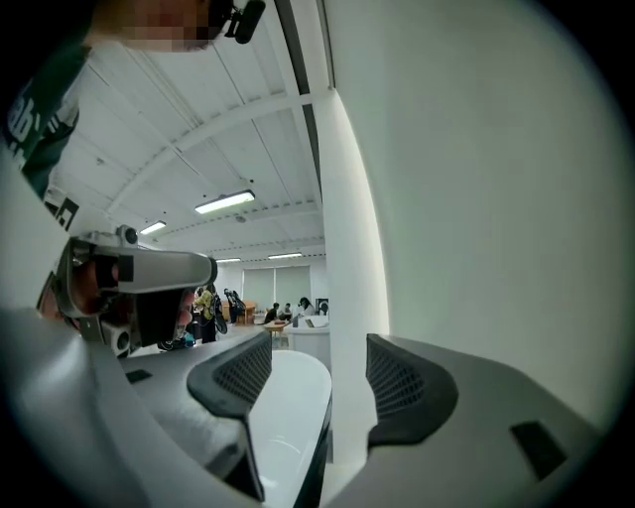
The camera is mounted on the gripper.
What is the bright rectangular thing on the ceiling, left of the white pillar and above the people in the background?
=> A ceiling light
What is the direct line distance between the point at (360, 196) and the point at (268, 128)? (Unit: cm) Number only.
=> 164
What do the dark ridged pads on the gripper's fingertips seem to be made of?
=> They seem to be made of black rubber or a soft plastic.
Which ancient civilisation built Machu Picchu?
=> The Inca
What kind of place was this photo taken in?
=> A large white indoor room, like a lab or workshop
